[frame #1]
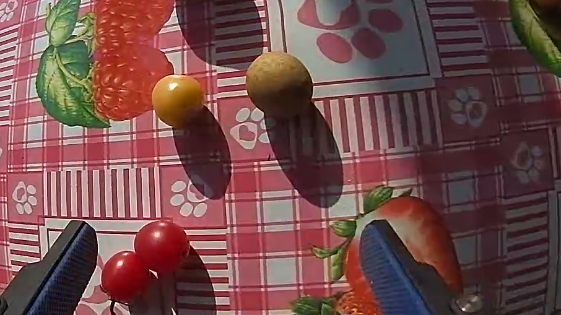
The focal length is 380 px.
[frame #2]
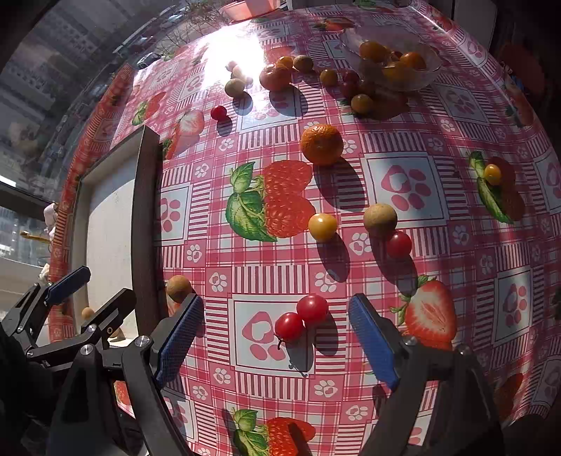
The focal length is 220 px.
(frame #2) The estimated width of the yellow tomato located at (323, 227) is 0.9 inches.
